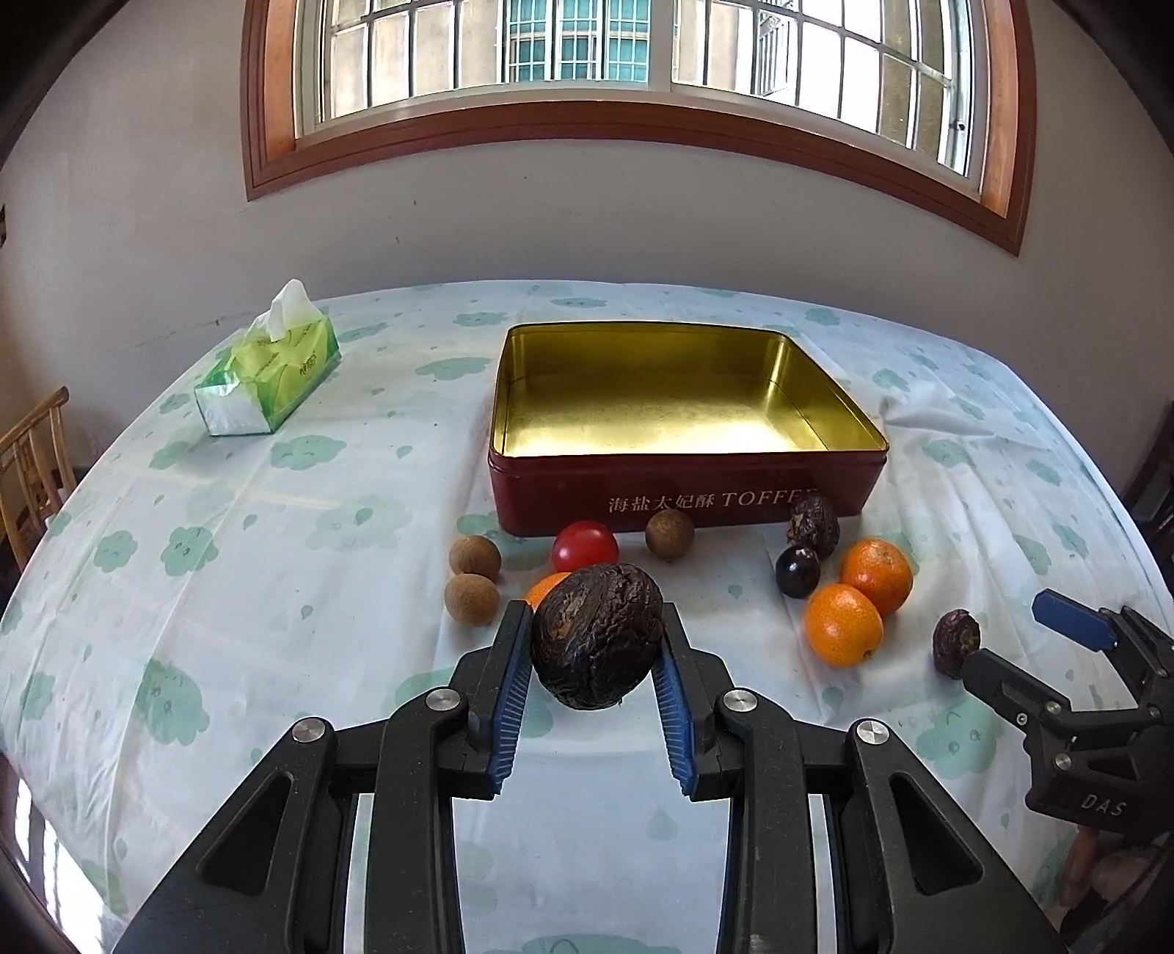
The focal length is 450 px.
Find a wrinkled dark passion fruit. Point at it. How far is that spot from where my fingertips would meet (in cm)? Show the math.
Where the fingertips would meet: at (588, 614), depth ≈ 13.1 cm
Wrinkled dark passion fruit: at (596, 635), depth ≈ 9.6 cm
Ahead = object depth - fingertip depth = 9.6 - 13.1 = -3.5 cm
Right of the fingertips ≈ 0.2 cm
Down from the fingertips ≈ -0.4 cm
Straight-line distance = √(ahead² + right² + down²) = √((-3.5)² + 0.2² + (-0.4)²) = 3.5 cm
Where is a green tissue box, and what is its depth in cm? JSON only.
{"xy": [268, 368], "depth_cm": 30.1}
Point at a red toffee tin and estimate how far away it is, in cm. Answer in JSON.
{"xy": [690, 492], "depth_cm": 23.0}
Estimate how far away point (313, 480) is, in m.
0.271
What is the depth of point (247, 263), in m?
0.632
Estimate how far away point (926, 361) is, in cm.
48.2
